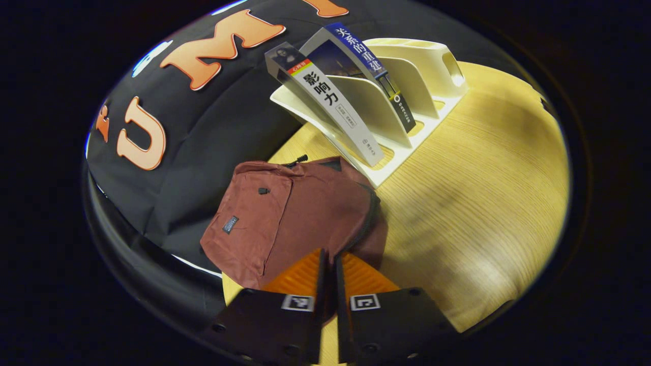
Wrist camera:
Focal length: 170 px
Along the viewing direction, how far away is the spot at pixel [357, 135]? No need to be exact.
Approximately 20 centimetres.

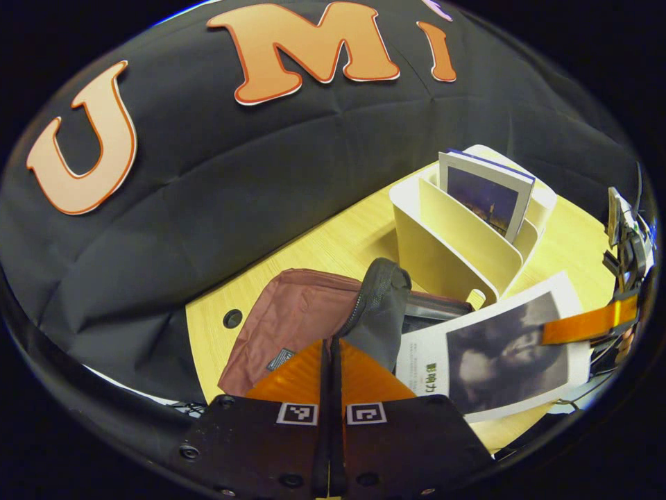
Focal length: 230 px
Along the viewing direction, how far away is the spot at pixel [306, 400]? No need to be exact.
Approximately 7 centimetres.

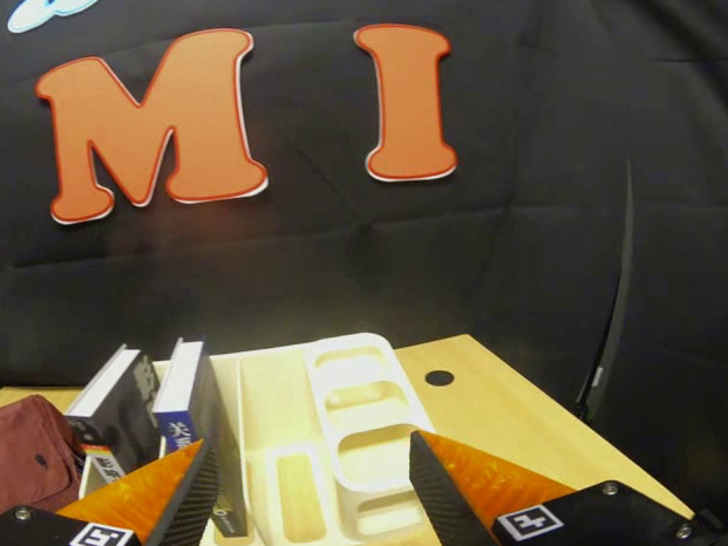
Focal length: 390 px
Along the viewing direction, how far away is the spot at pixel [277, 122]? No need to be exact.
Approximately 52 centimetres.

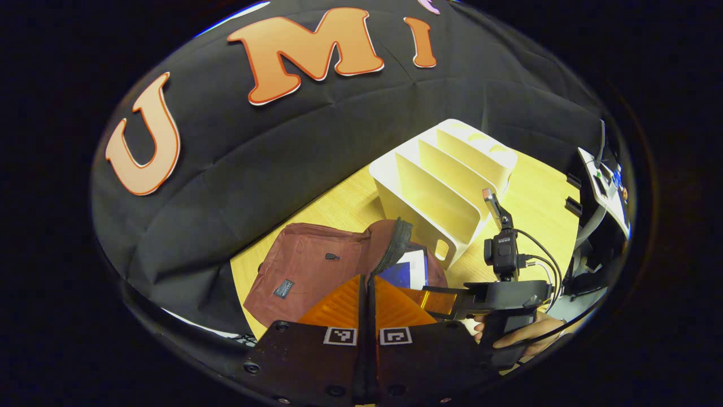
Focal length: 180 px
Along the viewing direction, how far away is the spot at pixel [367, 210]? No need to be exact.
Approximately 54 centimetres.

